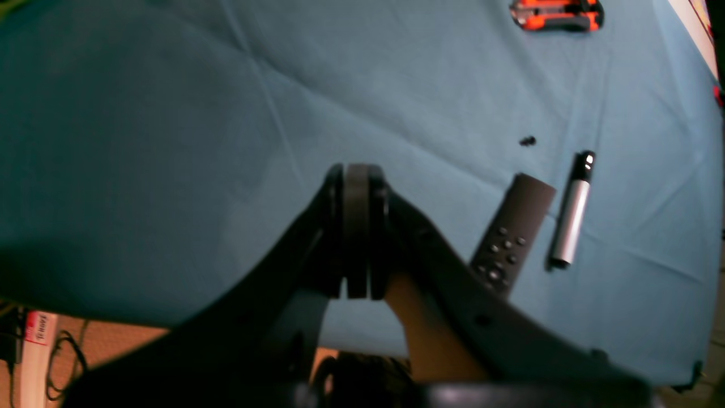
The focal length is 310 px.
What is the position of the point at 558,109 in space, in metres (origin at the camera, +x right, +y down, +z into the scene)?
(0.229, -0.112, 0.363)

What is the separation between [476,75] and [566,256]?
0.218m

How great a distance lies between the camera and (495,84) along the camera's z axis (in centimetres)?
31.0

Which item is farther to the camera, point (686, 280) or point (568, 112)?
point (686, 280)

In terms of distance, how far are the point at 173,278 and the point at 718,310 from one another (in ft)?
3.145

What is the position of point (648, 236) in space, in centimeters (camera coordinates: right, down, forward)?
(43.7, 4.9, 47.1)

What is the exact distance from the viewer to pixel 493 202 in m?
0.304

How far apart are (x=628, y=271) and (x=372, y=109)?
1.486ft

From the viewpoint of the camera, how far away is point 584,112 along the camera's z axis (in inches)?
15.36

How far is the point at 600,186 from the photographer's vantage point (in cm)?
40.6

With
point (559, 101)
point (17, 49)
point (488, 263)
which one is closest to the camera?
point (17, 49)

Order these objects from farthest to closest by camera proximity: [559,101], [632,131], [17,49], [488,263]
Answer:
[632,131] > [559,101] > [488,263] > [17,49]

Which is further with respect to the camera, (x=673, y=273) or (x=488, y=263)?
(x=673, y=273)

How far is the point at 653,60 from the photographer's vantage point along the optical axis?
49.3 centimetres

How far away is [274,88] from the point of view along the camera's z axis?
20.3cm

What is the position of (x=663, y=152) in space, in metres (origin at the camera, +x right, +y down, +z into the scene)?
(0.491, -0.086, 0.501)

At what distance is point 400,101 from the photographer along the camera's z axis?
0.820 feet

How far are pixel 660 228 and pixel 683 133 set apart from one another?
0.197 m

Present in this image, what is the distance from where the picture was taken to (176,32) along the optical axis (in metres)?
0.176

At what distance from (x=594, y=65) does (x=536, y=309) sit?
32.5 cm

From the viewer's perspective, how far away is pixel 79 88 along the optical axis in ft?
0.509

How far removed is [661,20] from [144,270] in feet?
2.596

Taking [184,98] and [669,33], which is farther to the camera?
[669,33]
